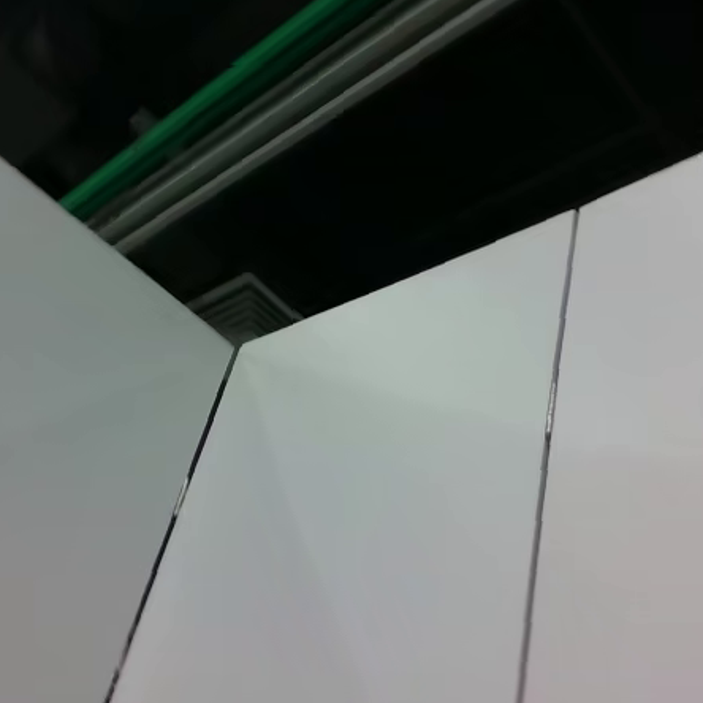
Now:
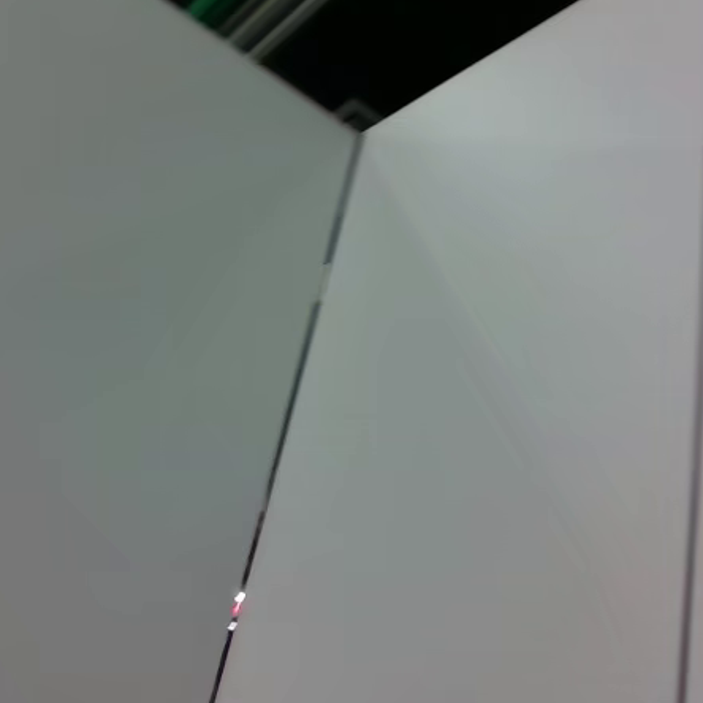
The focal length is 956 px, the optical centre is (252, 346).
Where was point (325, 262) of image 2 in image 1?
[189, 473]
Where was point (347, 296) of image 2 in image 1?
[203, 514]
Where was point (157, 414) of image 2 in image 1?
out of view
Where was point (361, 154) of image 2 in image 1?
[235, 366]
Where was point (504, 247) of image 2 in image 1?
[353, 496]
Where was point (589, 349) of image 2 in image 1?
[421, 623]
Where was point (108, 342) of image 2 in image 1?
out of view
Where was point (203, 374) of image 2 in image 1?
[44, 589]
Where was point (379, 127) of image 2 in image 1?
[253, 345]
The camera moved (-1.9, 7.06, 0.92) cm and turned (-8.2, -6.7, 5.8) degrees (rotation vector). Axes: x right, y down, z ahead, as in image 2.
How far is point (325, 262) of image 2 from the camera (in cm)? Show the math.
In image 1: (189, 473)
Lens distortion: small
Corrected for the turn = (189, 473) rotated by (8.2, 6.7, -5.8) degrees = (307, 336)
Shift in y = 336 − 262 = 74 px
Pixels from centre = 336 − 346 = -10 px
Depth = (focal length × move down − pixels from centre × move ahead) / shift = (956 × 7.06 − (-10) × 0.92) / 74 = (6749.36 − (-9.2)) / 74 = 6758.56 / 74 = 91.3 cm
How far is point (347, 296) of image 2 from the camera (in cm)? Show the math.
In image 1: (203, 514)
Lens distortion: small
Corrected for the turn = (203, 514) rotated by (8.2, 6.7, -5.8) degrees = (325, 374)
Shift in y = 374 − 296 = 78 px
Pixels from centre = 374 − 346 = 28 px
Depth = (focal length × move down − pixels from centre × move ahead) / shift = (956 × 7.06 − 28 × 0.92) / 78 = (6749.36 − 25.76) / 78 = 6723.6 / 78 = 86.2 cm
